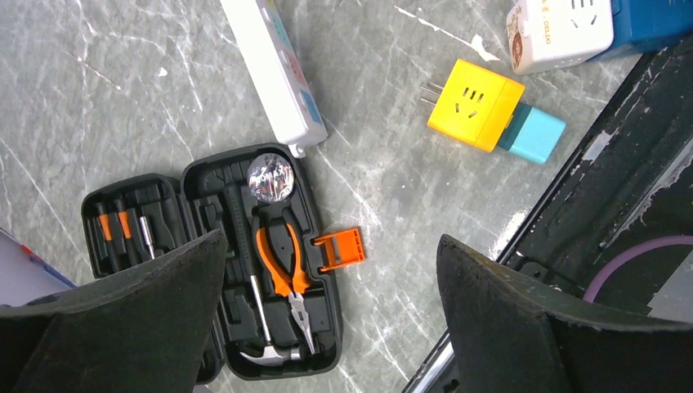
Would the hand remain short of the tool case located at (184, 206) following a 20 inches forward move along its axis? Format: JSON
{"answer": false}

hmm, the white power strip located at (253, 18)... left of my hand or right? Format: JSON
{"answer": "left"}

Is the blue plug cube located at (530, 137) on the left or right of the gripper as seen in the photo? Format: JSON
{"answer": "right"}

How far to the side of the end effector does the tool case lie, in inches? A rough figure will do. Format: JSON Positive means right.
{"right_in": -7}

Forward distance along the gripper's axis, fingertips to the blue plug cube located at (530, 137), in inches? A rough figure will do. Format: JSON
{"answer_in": 6}

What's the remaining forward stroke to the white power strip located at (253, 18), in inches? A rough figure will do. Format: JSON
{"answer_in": 9}

